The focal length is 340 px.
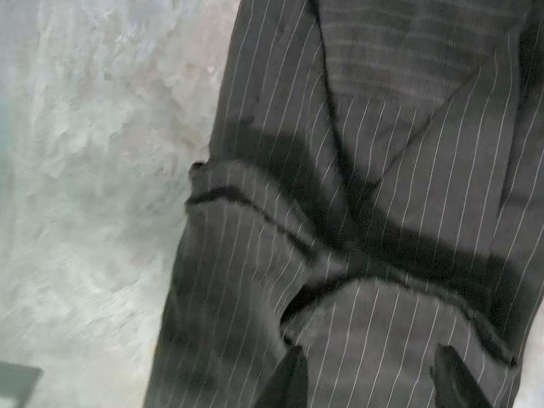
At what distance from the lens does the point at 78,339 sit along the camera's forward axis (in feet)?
1.46

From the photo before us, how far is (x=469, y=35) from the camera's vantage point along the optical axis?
0.614ft

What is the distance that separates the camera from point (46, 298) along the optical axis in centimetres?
47.5

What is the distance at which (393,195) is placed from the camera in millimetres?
219

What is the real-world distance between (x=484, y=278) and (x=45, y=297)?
1.549 ft

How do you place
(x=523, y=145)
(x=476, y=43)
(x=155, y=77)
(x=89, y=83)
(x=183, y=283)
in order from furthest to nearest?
(x=89, y=83), (x=155, y=77), (x=183, y=283), (x=476, y=43), (x=523, y=145)

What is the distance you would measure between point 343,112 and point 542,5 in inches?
5.57

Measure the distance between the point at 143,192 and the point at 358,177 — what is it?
0.23 meters

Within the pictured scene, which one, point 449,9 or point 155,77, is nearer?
point 449,9

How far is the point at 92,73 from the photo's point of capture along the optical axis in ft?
1.39

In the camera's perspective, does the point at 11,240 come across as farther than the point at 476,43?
Yes

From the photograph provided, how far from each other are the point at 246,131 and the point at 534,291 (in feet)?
0.74

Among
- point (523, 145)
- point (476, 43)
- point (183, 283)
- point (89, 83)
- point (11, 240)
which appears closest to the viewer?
point (523, 145)

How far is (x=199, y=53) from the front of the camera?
0.34 metres

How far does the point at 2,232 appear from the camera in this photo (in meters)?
0.52

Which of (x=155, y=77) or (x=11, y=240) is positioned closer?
(x=155, y=77)

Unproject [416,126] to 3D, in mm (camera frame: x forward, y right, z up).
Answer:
(211, 97, 49)

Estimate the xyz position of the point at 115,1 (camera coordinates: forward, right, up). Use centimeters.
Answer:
(39.9, -15.8, 20.1)

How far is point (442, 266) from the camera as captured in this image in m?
0.20

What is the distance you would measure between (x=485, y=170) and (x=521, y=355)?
4.31 inches

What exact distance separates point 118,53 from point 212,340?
0.29 m

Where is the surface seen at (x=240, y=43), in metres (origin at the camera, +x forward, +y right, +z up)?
(0.276, -0.023, 0.119)

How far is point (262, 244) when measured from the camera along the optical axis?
239 millimetres
